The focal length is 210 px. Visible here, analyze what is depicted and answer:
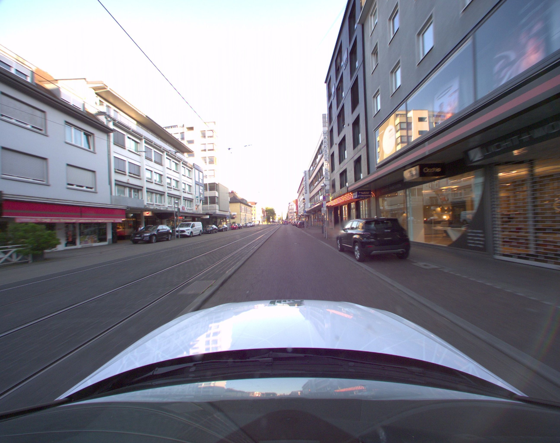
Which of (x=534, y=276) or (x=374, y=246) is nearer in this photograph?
(x=534, y=276)

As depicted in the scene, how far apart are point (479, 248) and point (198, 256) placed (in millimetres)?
10698

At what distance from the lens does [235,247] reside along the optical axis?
40.4 ft

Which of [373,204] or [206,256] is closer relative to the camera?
[206,256]

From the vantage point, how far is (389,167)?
960cm

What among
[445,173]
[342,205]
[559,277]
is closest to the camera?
[559,277]

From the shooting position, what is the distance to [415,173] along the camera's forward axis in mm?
8136

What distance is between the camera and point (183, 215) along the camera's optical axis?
107 ft

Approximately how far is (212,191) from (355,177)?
3982 cm

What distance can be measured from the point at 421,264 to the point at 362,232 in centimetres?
198

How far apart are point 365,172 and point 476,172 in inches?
364

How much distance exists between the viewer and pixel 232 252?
1014 centimetres

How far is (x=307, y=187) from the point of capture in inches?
2168

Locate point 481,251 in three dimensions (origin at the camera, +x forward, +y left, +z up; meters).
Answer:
(7.03, -6.64, -1.04)

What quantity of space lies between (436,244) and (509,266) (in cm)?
357

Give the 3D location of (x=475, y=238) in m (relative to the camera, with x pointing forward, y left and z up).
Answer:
(7.23, -6.62, -0.61)

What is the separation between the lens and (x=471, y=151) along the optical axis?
652cm

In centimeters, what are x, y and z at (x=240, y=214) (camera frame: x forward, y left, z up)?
(7597, 1563, 213)

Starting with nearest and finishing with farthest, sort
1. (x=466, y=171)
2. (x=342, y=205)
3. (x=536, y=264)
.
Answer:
1. (x=536, y=264)
2. (x=466, y=171)
3. (x=342, y=205)

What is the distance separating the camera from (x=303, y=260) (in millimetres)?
8062

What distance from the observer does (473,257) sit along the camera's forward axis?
273 inches

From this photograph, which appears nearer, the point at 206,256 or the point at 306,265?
the point at 306,265

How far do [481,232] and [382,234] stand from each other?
11.1ft
